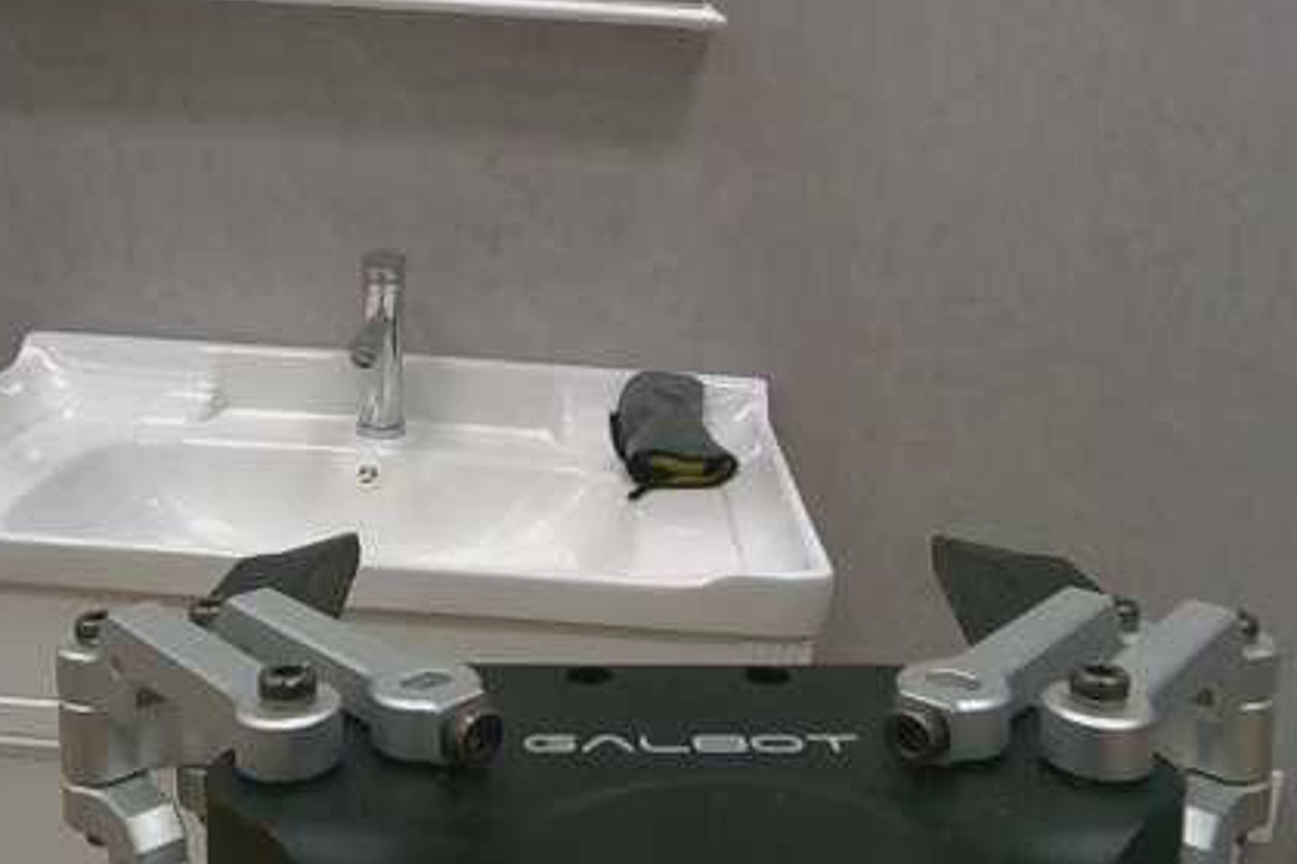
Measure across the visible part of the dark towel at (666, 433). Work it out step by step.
True span ≈ 8.9 cm
Edges: (616, 451), (704, 420)
Span in the image = sqrt((704 - 616)^2 + (451 - 420)^2) = 93 px
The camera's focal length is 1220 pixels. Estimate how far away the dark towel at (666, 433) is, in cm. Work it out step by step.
Depth = focal length * true span / span in the image = 1220 * 8.9 / 93 = 116.8 cm
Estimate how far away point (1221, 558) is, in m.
1.253
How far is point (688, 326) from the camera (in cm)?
124.8
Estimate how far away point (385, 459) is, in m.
1.171
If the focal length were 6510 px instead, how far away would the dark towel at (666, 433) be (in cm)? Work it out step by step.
Depth = focal length * true span / span in the image = 6510 * 8.9 / 93 = 623.0 cm
